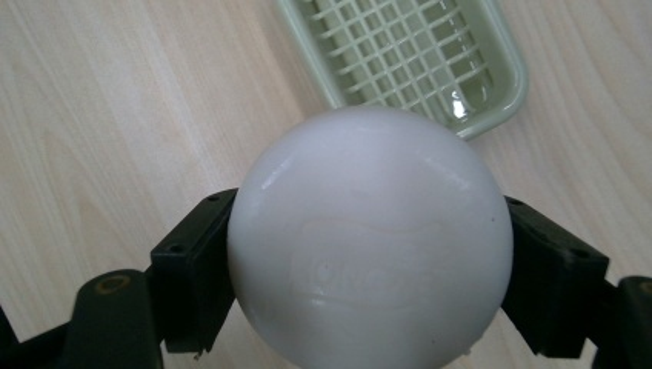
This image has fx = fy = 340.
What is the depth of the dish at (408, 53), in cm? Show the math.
Physical size ≈ 9.2 cm
Edges: (312, 69), (525, 69)
Size in the image = 525 - 312 = 213 px
Distance from the camera = focal length * physical size / size in the image = 340 * 9.2 / 213 = 14.7 cm
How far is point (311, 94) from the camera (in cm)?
18.0
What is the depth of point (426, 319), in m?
0.069
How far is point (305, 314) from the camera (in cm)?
7.1
